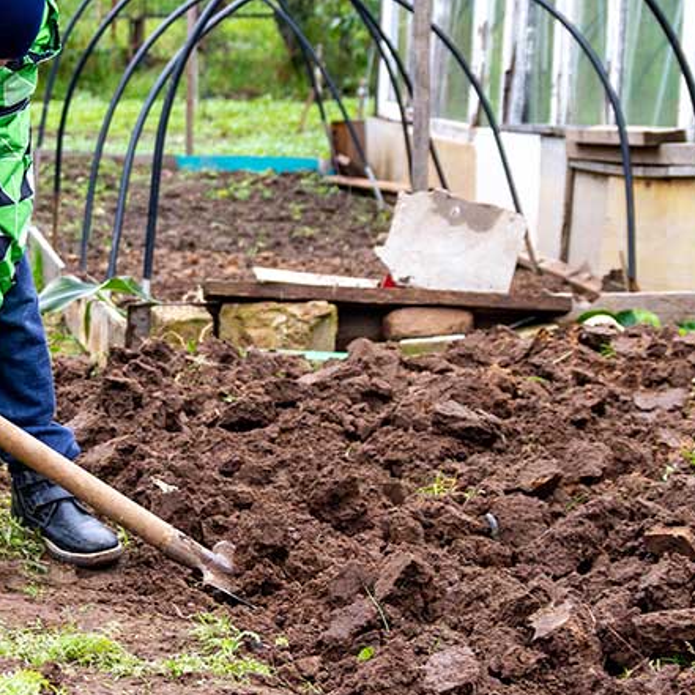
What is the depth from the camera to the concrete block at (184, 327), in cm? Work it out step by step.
Edge pixels: (148, 327), (213, 327)
Actual size across the line of sight ~ 23.3 cm
Apparent size = 213 - 148 = 65 px
Focal length ~ 1650 px
Depth = focal length * actual size / apparent size = 1650 * 23.3 / 65 = 591.5 cm
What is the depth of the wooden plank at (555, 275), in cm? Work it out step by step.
Edge pixels: (518, 265), (603, 292)
Actual size across the line of sight ~ 40.3 cm
Apparent size = sqrt((603 - 518)**2 + (292 - 265)**2) = 89 px
Depth = focal length * actual size / apparent size = 1650 * 40.3 / 89 = 747.1 cm
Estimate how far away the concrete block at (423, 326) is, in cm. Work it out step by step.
Edge pixels: (382, 326), (473, 317)
Actual size across the line of sight ~ 33.8 cm
Apparent size = sqrt((473 - 382)**2 + (326 - 317)**2) = 91 px
Depth = focal length * actual size / apparent size = 1650 * 33.8 / 91 = 612.9 cm
